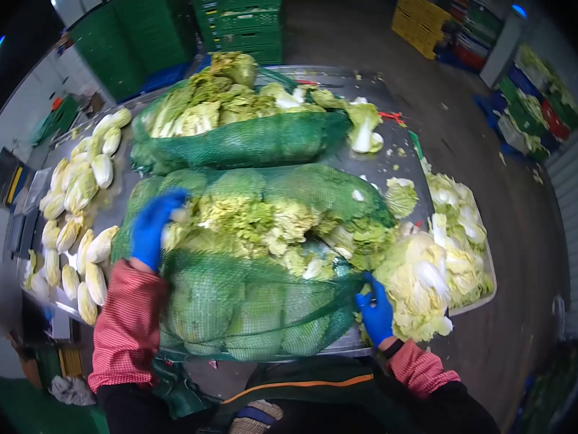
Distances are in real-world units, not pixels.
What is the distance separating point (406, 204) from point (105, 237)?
0.866 meters

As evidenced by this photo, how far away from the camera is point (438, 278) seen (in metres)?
0.428

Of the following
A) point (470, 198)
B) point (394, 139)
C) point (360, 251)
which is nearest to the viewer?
point (360, 251)

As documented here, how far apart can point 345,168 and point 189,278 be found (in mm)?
542

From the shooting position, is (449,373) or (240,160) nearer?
(449,373)

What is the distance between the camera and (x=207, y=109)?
544mm

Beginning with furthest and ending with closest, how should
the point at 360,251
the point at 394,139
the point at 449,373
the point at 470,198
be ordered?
the point at 470,198, the point at 394,139, the point at 360,251, the point at 449,373

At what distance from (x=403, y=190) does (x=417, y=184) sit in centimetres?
26.4

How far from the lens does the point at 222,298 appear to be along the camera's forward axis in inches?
13.75

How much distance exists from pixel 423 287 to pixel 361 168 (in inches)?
15.74

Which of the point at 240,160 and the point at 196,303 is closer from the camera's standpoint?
the point at 196,303

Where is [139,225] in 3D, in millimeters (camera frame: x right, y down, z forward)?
(-216, 10, 268)

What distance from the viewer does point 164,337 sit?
1.278 feet

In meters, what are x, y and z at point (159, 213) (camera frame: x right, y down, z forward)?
(-0.183, -0.006, 0.276)

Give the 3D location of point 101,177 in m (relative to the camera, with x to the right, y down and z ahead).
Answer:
(-0.780, -0.173, 0.665)

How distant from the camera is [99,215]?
0.718 meters

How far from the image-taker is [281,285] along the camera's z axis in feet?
1.607

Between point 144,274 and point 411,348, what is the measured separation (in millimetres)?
492

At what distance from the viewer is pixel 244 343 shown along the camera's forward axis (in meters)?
0.376

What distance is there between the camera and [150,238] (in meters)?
0.271

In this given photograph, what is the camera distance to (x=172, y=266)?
33.5 cm

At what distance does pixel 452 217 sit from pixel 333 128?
567 mm

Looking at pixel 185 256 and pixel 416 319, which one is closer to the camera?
pixel 185 256
